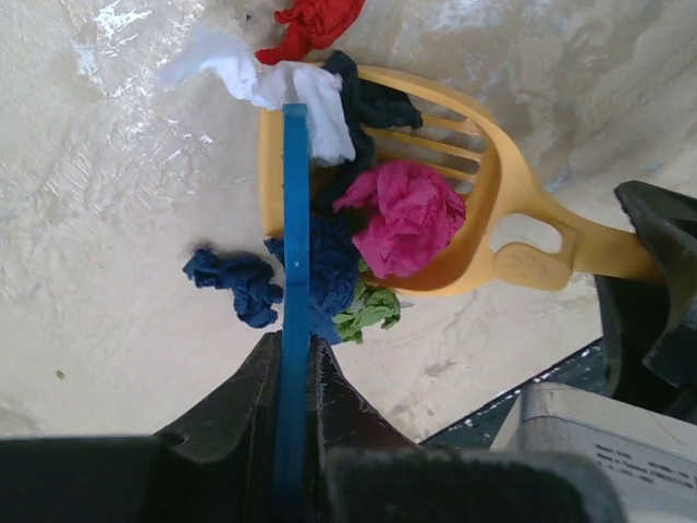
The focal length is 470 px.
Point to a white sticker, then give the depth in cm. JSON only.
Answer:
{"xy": [637, 458], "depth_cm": 8.8}

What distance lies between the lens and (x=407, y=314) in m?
0.300

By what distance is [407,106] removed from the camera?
0.628 ft

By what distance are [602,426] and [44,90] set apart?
22.3 centimetres

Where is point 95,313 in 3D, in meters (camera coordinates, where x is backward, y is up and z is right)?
(-0.273, -0.031, -0.153)

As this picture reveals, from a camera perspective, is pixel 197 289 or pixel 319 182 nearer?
pixel 319 182

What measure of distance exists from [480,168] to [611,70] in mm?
68

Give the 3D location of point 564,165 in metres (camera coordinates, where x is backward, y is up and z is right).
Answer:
(-0.237, 0.048, 0.107)

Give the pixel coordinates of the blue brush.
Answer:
(294, 218)

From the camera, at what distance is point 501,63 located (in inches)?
7.86

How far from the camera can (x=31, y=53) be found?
6.92 inches

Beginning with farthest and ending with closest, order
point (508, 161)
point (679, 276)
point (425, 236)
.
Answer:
1. point (425, 236)
2. point (508, 161)
3. point (679, 276)

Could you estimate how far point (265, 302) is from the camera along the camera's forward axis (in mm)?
254

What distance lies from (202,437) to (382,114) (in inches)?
5.81

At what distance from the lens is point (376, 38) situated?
0.188m

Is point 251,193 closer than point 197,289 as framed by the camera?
Yes

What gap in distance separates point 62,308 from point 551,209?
26.7 centimetres

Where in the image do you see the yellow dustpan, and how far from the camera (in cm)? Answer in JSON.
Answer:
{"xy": [496, 207], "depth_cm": 18.8}

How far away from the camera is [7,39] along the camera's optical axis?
0.172 m

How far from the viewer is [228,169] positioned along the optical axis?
219 mm
